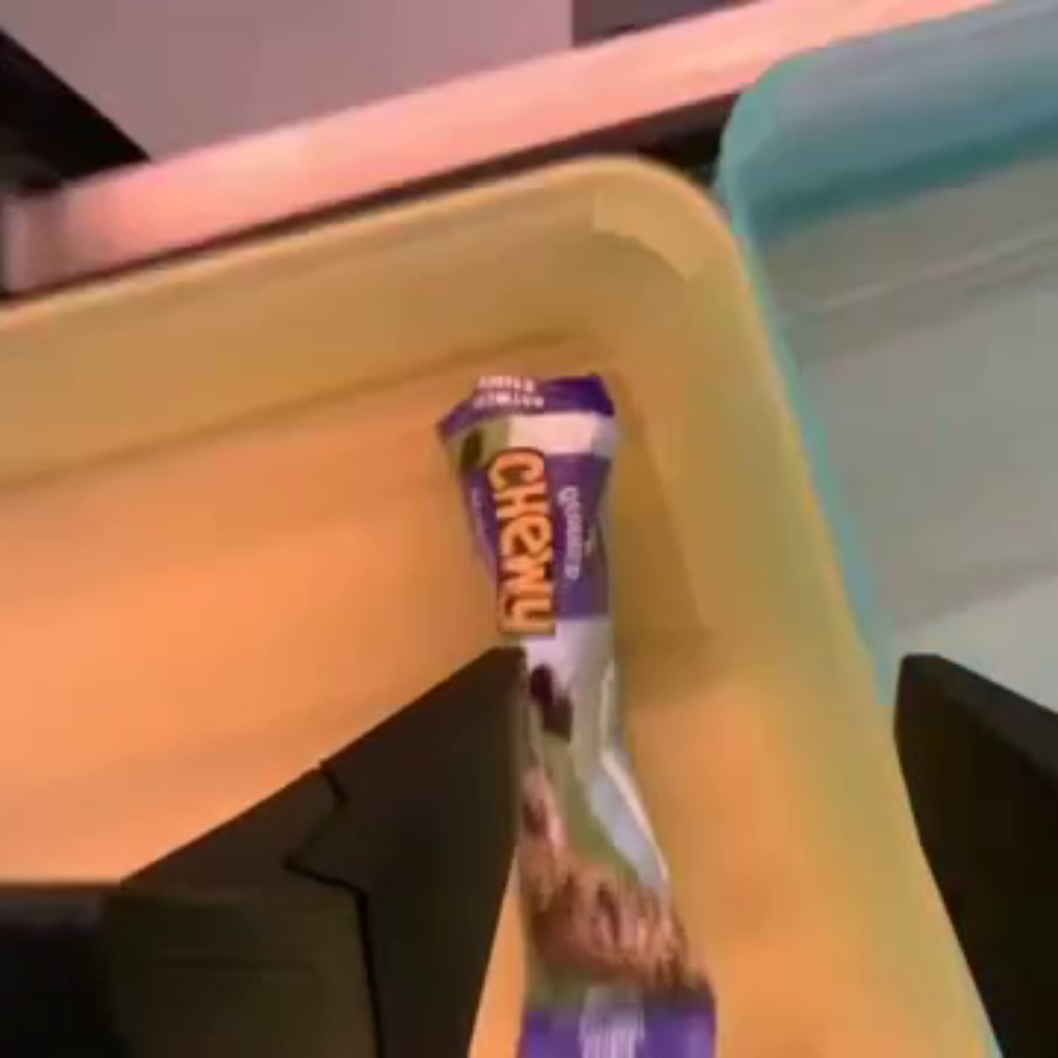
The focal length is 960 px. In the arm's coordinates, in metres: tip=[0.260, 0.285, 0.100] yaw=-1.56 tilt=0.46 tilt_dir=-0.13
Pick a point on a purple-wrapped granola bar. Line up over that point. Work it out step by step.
Purple-wrapped granola bar: at (621, 1003)
Spot straight below the gripper: (662, 675)
Gap right in the picture ≈ -0.010 m
Gap up in the picture ≈ -0.060 m
Picture right, in the arm's axes = (cos(yaw), sin(yaw)) = (cos(-1.56), sin(-1.56)) = (0.011, -1.000)
Picture up, in the arm's axes = (-sin(yaw), cos(yaw)) = (1.000, 0.011)
Move = gap right × picture right + gap up × picture up = -0.010 × (0.011, -1.000) + (-0.060) × (1.000, 0.011) = (-0.060, 0.009) m
Goal = tip + move = (0.260, 0.285) + (-0.060, 0.009) = (0.200, 0.294) m
Distance to move = √((-0.060)² + 0.009²) = 0.061 m
Lined up already (within 0.02 m)? 0.061 ≥ 0.02, so no
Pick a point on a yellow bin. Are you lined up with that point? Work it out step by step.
Yellow bin: at (92, 571)
Spot straight below the gripper: (662, 675)
Gap right in the picture ≈ -0.122 m
Gap up in the picture ≈ 0.022 m
Picture right, in the arm's axes = (cos(yaw), sin(yaw)) = (cos(-1.56), sin(-1.56)) = (0.011, -1.000)
Picture up, in the arm's axes = (-sin(yaw), cos(yaw)) = (1.000, 0.011)
Move = gap right × picture right + gap up × picture up = -0.122 × (0.011, -1.000) + 0.022 × (1.000, 0.011) = (0.021, 0.122) m
Goal = tip + move = (0.260, 0.285) + (0.021, 0.122) = (0.281, 0.407) m
Distance to move = √(0.021² + 0.122²) = 0.124 m
Lined up (within 0.02 m)? 0.124 ≥ 0.02, so no
